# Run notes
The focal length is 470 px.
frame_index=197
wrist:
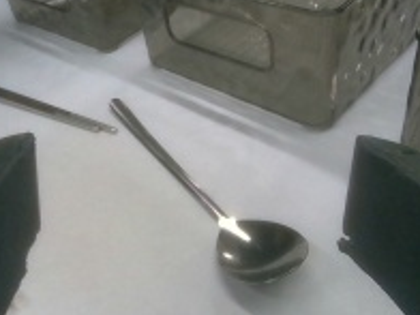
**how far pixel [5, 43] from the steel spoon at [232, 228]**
Approx. 30.5cm

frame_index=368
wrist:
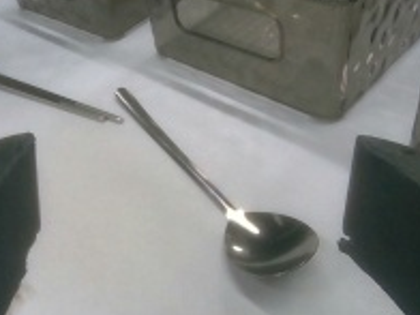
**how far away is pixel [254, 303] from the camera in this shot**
Approx. 20.4cm

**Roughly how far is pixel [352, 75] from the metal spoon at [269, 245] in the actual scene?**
Approx. 11.5cm

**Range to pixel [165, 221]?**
Approx. 23.7cm

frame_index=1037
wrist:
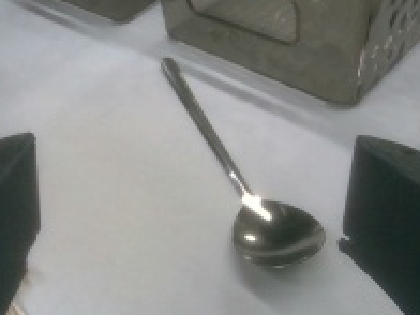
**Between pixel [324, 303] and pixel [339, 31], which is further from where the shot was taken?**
Pixel [339, 31]

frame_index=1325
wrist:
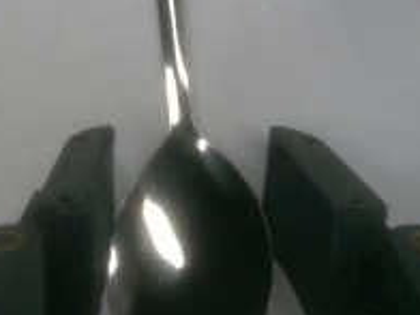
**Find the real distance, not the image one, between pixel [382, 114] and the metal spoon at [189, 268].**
Approx. 6.3cm

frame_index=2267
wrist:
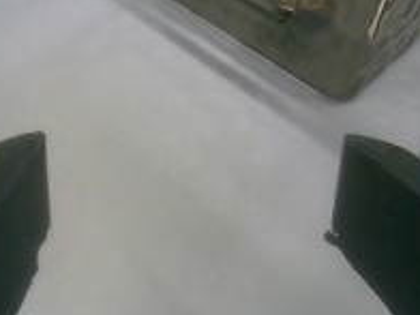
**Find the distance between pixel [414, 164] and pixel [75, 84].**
Approx. 19.7cm

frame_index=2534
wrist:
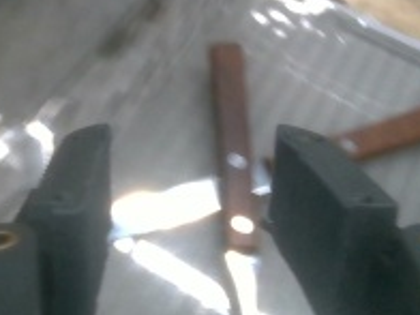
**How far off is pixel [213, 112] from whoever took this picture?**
Approx. 22.7cm

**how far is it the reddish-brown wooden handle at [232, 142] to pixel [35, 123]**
Approx. 9.1cm

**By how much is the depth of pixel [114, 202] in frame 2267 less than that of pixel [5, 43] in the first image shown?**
20.1cm

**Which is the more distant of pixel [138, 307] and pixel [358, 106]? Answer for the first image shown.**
Pixel [358, 106]

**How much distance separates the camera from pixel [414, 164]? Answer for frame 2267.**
Approx. 9.0cm

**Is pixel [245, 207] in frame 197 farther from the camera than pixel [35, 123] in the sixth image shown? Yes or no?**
Yes

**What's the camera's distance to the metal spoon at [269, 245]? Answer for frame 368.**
Approx. 20.1cm

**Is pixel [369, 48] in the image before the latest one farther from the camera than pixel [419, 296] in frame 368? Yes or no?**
Yes

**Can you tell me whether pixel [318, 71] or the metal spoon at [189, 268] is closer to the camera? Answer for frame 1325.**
The metal spoon at [189, 268]

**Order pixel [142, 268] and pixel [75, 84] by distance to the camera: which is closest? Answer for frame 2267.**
Pixel [142, 268]

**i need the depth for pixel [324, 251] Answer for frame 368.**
Approx. 21.9cm

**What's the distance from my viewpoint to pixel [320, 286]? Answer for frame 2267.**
Approx. 18.9cm

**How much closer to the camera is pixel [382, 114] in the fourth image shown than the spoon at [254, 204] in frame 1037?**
10.5cm

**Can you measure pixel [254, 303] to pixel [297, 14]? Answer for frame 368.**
Approx. 14.2cm

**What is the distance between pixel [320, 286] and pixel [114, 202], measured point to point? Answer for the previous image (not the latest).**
Approx. 9.2cm

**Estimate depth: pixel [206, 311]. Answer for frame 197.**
Approx. 20.6cm

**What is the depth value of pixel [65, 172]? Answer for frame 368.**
Approx. 26.8cm

